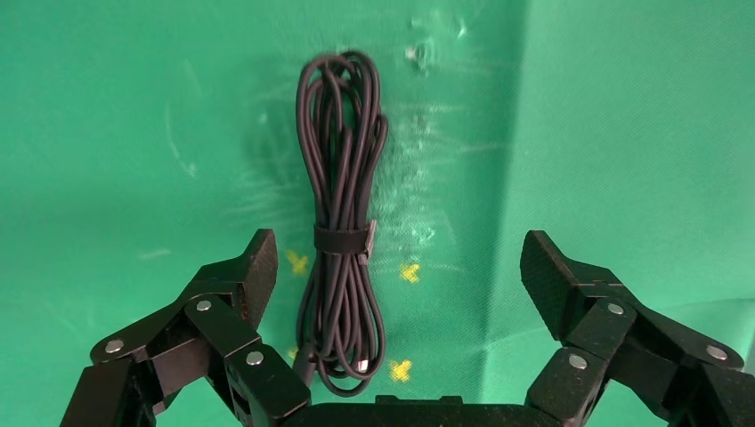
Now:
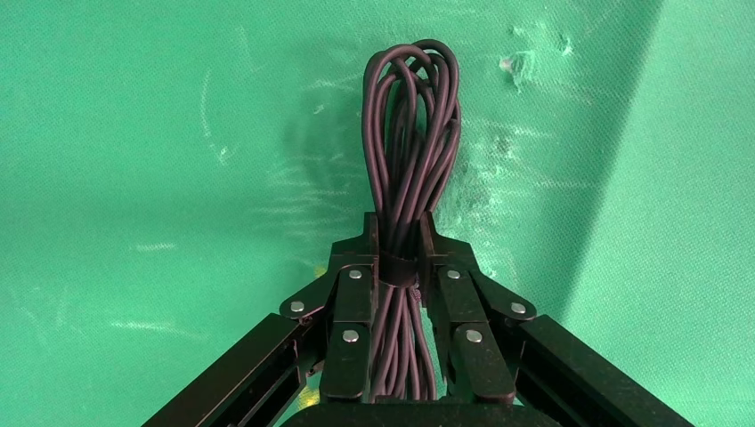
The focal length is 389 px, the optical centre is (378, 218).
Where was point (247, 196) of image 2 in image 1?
[218, 199]
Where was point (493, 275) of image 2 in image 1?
[432, 234]
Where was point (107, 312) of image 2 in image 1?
[126, 312]
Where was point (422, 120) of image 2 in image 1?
[349, 116]
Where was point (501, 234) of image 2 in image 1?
[433, 198]
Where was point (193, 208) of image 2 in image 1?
[177, 217]
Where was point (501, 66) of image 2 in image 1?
[407, 55]
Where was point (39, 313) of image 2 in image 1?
[73, 321]
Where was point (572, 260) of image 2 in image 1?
[497, 210]
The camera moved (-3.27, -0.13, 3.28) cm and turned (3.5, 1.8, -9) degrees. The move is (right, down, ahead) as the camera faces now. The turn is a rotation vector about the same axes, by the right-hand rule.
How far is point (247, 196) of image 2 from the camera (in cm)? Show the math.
Same point in image 1: (218, 199)
Lens distortion: small
With the camera's turn undone = (218, 199) rotated by (-3.5, -1.8, 9) degrees = (207, 197)
Parallax in x = 207 − 247 = -40 px
Pixels from centre = 207 − 378 = -171 px
Depth = (focal length × move right − pixels from centre × move ahead) ÷ parallax = (389 × (-3.27) − (-171) × 3.28) ÷ (-40) = (-1272.03 − (-560.88)) ÷ (-40) = -711.15 ÷ (-40) = 17.8 cm
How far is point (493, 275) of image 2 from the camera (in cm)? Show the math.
Same point in image 1: (432, 234)
Lens distortion: small
With the camera's turn undone = (432, 234) rotated by (-3.5, -1.8, 9) degrees = (415, 265)
Parallax in x = 415 − 493 = -78 px
Pixels from centre = 415 − 378 = 37 px
Depth = (focal length × move right − pixels from centre × move ahead) ÷ parallax = (389 × (-3.27) − 37 × 3.28) ÷ (-78) = (-1272.03 − 121.36) ÷ (-78) = -1393.39 ÷ (-78) = 17.9 cm
